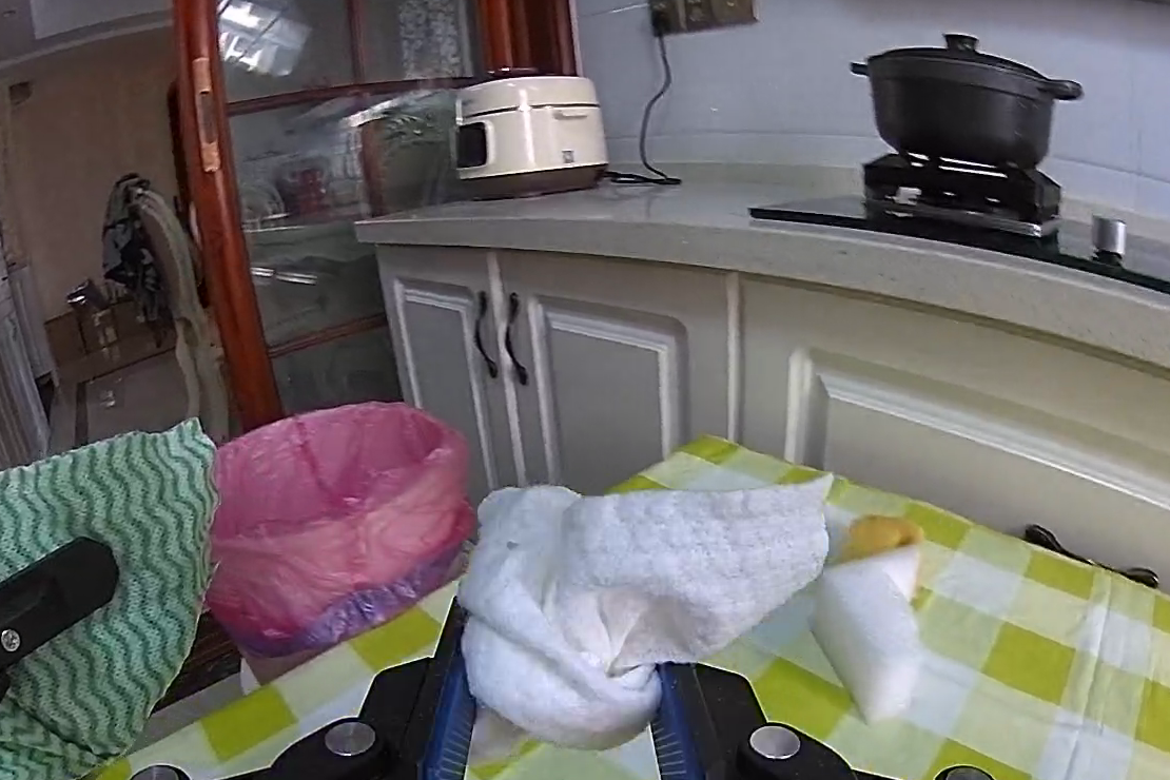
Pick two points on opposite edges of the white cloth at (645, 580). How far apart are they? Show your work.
Real span ≈ 3.5 cm
Edge pixels: (642, 491), (650, 718)
Span in pixels = √((650 − 642)² + (718 − 491)²) = 227 px
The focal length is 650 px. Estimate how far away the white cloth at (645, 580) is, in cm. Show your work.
Depth = focal length × real span / span in pixels = 650 × 3.5 / 227 = 10.0 cm
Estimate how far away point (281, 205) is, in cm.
111.9
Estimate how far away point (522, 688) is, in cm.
9.3
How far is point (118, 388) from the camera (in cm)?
337.7
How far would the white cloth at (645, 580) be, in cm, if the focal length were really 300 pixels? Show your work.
Depth = focal length × real span / span in pixels = 300 × 3.5 / 227 = 4.6 cm
